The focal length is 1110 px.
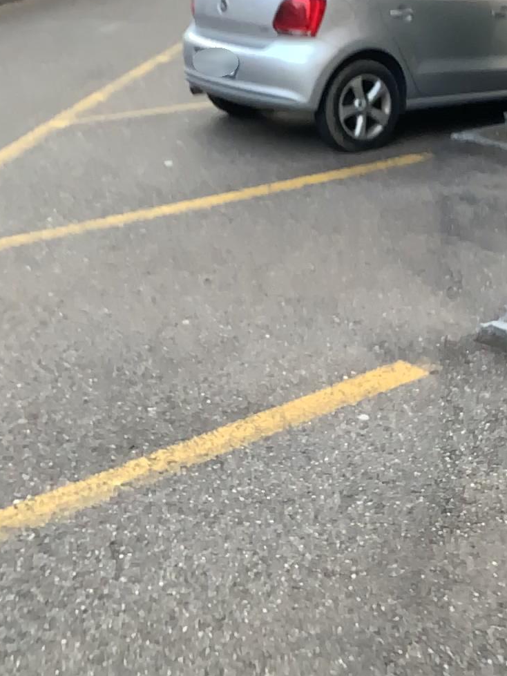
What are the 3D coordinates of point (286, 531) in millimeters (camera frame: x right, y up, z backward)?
(87, -489, -2894)

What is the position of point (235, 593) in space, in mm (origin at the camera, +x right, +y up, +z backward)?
(-41, -588, -2656)

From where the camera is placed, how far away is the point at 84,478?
304cm

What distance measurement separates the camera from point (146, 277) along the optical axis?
15.2ft

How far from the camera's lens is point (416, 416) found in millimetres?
3448

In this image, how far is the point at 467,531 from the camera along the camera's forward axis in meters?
2.86

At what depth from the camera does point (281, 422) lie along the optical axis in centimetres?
342

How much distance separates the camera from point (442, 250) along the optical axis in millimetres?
4832

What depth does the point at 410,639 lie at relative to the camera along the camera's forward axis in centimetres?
248

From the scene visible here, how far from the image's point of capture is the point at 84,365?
3823mm

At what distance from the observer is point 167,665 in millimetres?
2427
